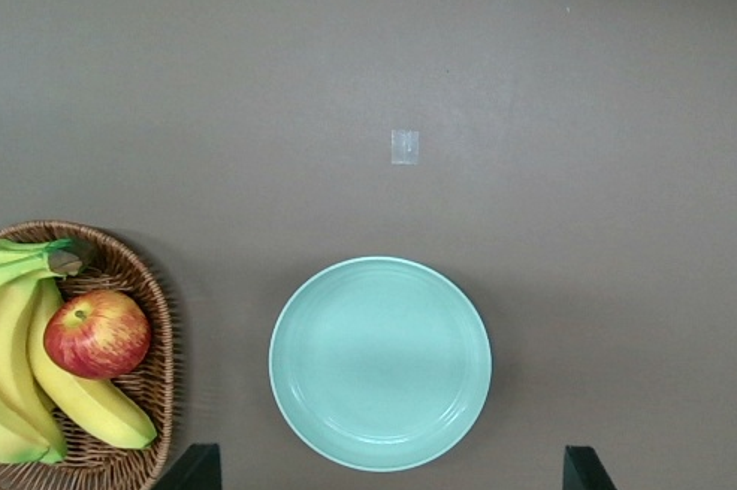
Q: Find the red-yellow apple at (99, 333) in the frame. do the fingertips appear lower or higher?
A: Lower
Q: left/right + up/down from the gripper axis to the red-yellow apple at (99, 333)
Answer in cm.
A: Left by 26.0 cm, then down by 4.1 cm
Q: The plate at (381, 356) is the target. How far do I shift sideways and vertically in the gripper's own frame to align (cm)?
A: Left by 3.5 cm, then down by 7.7 cm
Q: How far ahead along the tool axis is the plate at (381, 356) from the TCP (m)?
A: 0.363 m
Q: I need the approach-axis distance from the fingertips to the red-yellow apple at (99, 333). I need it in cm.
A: 30.0 cm
